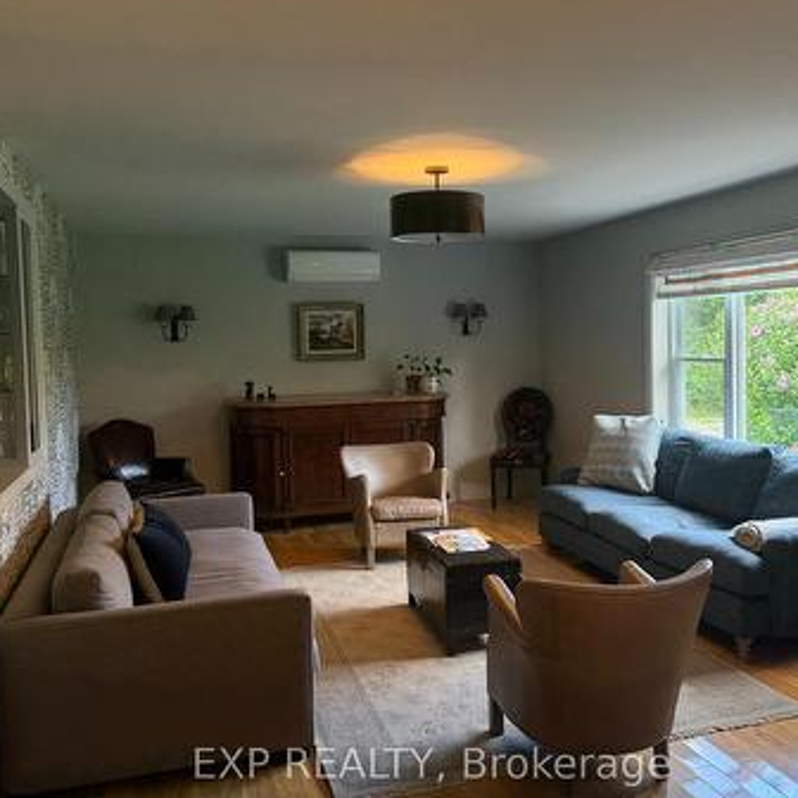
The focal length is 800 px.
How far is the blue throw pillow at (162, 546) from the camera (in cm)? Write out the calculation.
Opposite edges: (142, 505), (184, 597)
Actual span ≈ 38.5 cm
Span in the image = √((184 - 142)² + (597 - 505)²) = 101 px
Distance = focal length × actual span / span in the image = 800 × 38.5 / 101 = 305.0 cm
